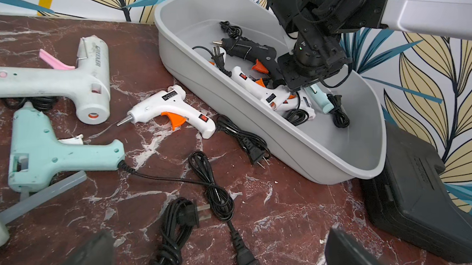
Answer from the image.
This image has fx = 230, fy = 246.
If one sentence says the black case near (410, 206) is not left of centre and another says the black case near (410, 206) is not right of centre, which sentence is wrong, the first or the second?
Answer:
the second
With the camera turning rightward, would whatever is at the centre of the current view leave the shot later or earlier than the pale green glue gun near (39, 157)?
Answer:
later
